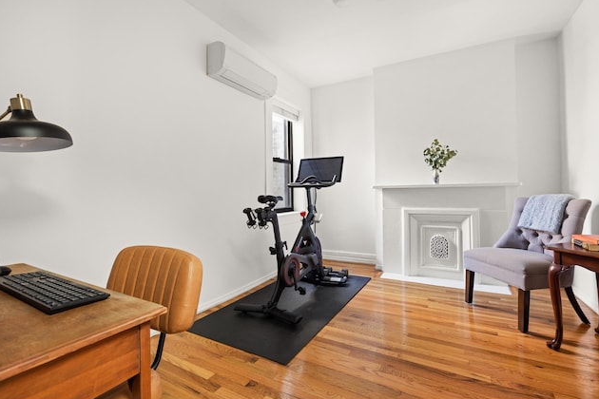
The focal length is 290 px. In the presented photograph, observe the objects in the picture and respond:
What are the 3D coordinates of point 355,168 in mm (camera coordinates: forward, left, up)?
(4261, -813, 452)

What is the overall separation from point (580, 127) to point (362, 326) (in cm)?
271

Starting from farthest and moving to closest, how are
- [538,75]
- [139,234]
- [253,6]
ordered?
[538,75], [253,6], [139,234]

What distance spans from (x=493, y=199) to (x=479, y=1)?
1.90 metres

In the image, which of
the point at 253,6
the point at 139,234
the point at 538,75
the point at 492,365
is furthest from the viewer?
the point at 538,75

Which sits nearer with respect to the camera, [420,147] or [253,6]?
[253,6]

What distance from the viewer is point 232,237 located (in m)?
2.96

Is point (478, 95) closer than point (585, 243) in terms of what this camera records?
No

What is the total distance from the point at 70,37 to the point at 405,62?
3435 mm

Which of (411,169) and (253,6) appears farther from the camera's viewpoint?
(411,169)

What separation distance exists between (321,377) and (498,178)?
296cm

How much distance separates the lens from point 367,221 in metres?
4.19

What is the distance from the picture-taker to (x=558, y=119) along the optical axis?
317 centimetres

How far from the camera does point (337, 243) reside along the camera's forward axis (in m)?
4.42

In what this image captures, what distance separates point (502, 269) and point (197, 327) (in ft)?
7.78

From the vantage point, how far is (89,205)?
6.06 feet

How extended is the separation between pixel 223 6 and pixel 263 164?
1583 mm

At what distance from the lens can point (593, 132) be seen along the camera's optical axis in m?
2.43

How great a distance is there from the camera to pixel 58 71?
1.71m

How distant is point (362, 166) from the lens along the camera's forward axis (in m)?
4.21

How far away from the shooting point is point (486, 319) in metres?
2.28

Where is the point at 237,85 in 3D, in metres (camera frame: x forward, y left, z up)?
(2.94, 0.63, 1.15)

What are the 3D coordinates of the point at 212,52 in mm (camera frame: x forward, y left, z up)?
(2658, 789, 1333)
